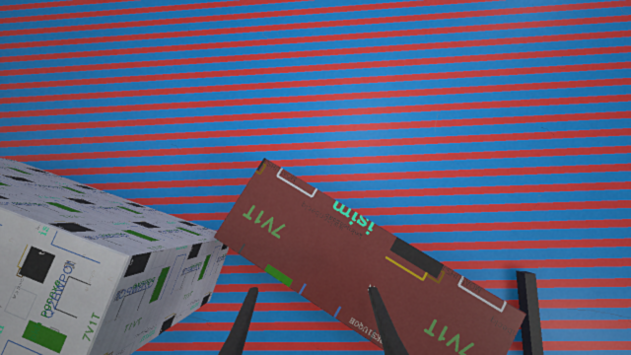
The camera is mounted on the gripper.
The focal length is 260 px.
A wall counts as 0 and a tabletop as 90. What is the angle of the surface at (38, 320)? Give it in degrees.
90
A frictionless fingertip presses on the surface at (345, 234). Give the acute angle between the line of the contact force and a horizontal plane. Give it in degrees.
90
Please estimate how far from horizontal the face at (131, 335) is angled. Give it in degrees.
90
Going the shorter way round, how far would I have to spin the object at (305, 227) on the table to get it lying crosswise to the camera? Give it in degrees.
31
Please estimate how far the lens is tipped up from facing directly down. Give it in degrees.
10
